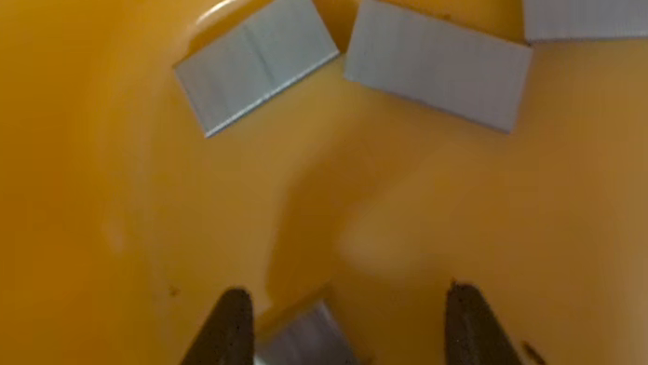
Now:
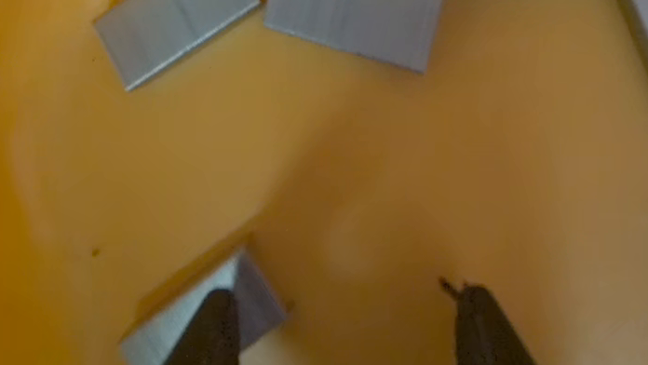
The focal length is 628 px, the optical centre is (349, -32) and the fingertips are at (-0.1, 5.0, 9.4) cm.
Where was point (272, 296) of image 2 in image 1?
[350, 350]
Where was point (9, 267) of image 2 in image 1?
[93, 307]
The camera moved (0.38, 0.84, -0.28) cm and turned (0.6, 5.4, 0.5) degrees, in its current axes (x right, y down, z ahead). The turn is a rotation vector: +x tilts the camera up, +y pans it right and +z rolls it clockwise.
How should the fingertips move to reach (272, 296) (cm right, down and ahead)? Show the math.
Match in image 1: (350, 350)
Lens distortion: small
Without the rotation = (350, 350) rotated by (-0.6, -5.4, -0.5) degrees = (294, 361)
Disparity in y = 361 - 296 = 65 px
Pixels from centre = 361 - (-32) = 393 px
Depth = (focal length * move down - pixels from centre * move ahead) / disparity = (628 * 0.84 - 393 * (-0.28)) / 65 = (527.52 - (-110.04)) / 65 = 637.56 / 65 = 9.8 cm
Right of the camera ~ -1.2 cm
Down from the camera ~ 4.8 cm
Offset = (right, down, depth) - fingertips = (-1.2, 4.8, 9.8) - (-0.1, 5.0, 9.4) = (-1.1, -0.2, 0.4) cm
Would the fingertips close on that exact spot? yes
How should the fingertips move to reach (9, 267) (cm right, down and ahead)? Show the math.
Match in image 1: (93, 307)
Lens distortion: small
Without the rotation = (93, 307) rotated by (-0.6, -5.4, -0.5) degrees = (22, 334)
Disparity in y = 334 - 267 = 67 px
Pixels from centre = 334 - (-32) = 366 px
Depth = (focal length * move down - pixels from centre * move ahead) / disparity = (628 * 0.84 - 366 * (-0.28)) / 67 = (527.52 - (-102.48)) / 67 = 630 / 67 = 9.4 cm
Right of the camera ~ -5.1 cm
Down from the camera ~ 4.2 cm
Offset = (right, down, depth) - fingertips = (-5.1, 4.2, 9.4) - (-0.1, 5.0, 9.4) = (-5.0, -0.8, 0.0) cm
Would the fingertips close on that exact spot? maybe
